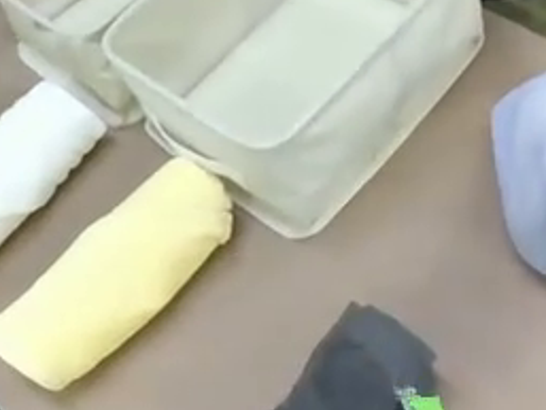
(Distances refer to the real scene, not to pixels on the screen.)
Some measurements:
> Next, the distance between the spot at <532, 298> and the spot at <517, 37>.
Around 10.6 inches, point to point.
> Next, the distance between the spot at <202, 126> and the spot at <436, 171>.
Around 8.3 inches, point to point.
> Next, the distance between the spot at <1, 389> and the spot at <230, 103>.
Around 13.7 inches, point to point.
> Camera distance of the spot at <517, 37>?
It's roughly 28.3 inches from the lens.
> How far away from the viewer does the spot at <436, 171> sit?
It's 26.3 inches away.
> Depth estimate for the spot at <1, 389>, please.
Around 25.4 inches.
